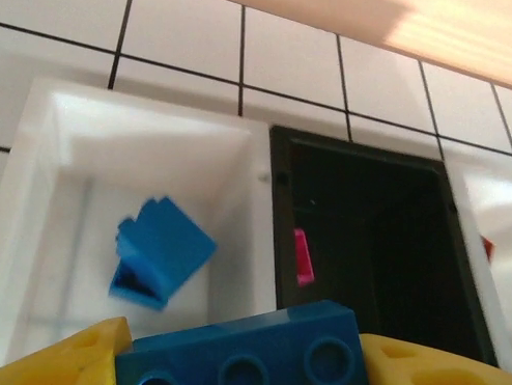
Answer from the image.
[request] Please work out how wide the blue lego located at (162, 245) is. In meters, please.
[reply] Best guess: 0.042 meters.
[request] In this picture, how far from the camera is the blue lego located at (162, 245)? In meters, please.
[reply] Approximately 0.199 meters.
